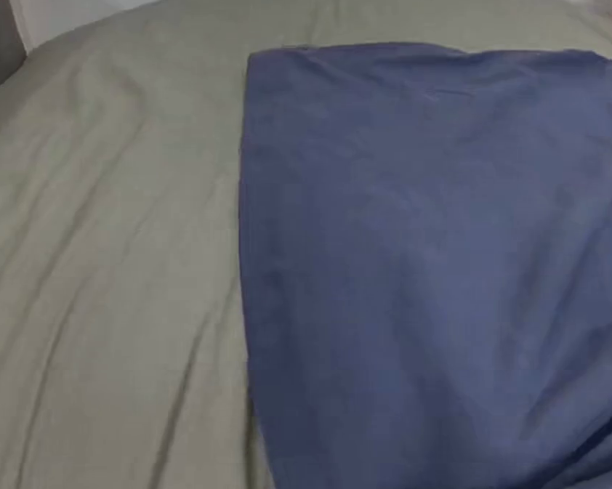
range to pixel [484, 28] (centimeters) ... 51
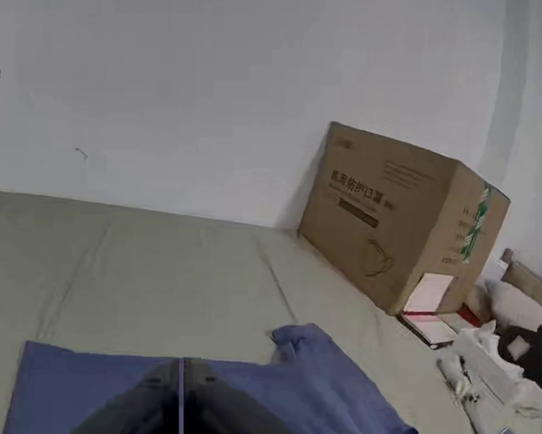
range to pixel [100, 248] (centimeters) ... 70
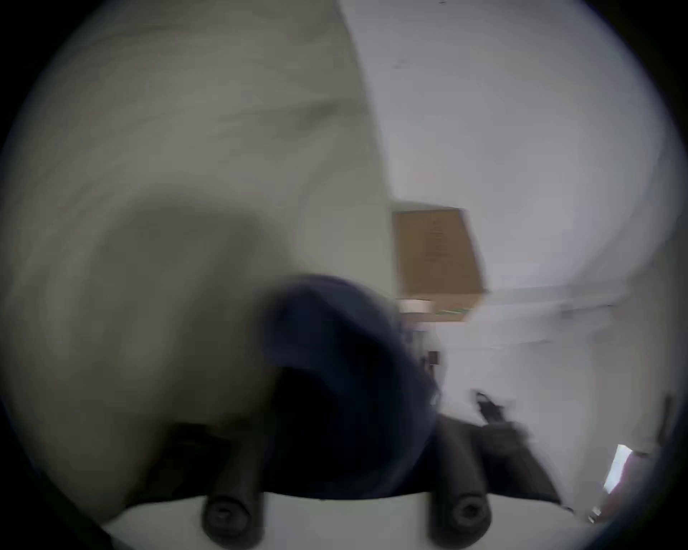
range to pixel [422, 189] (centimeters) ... 112
